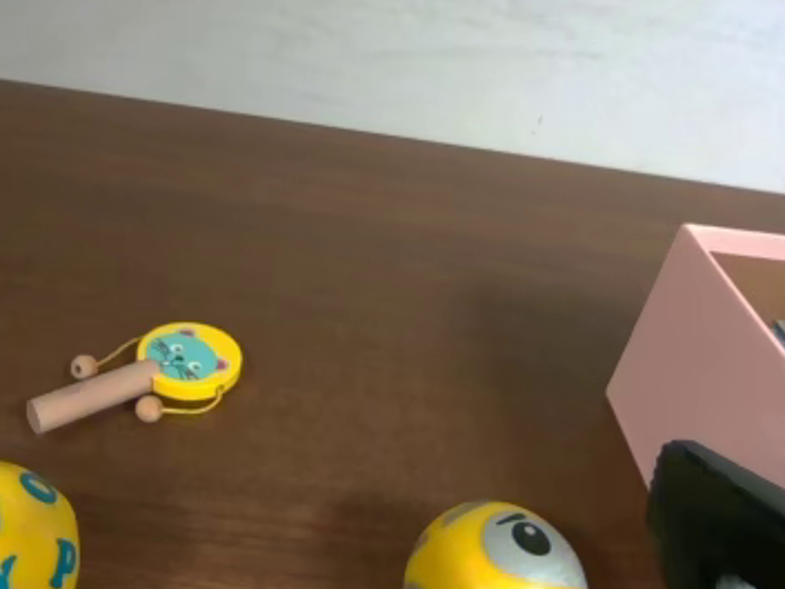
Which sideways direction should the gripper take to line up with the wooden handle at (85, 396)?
left
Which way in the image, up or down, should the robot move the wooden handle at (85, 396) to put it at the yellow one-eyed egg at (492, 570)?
down
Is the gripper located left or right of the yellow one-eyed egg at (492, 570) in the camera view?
left
